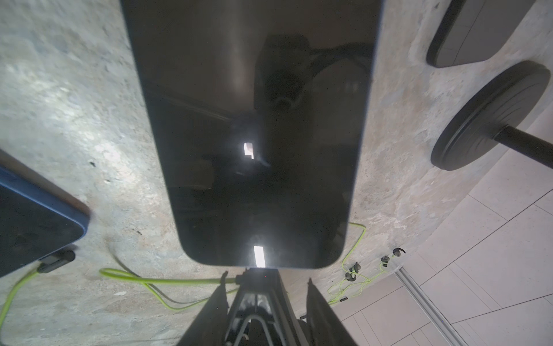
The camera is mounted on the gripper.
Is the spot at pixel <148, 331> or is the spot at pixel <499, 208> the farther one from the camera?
the spot at pixel <499, 208>
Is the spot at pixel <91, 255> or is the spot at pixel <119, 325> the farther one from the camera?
the spot at pixel <119, 325>
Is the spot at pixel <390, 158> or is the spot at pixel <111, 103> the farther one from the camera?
the spot at pixel <390, 158>
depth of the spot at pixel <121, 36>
about 2.8 in
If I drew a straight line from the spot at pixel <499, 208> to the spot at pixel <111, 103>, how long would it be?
about 24.9 in
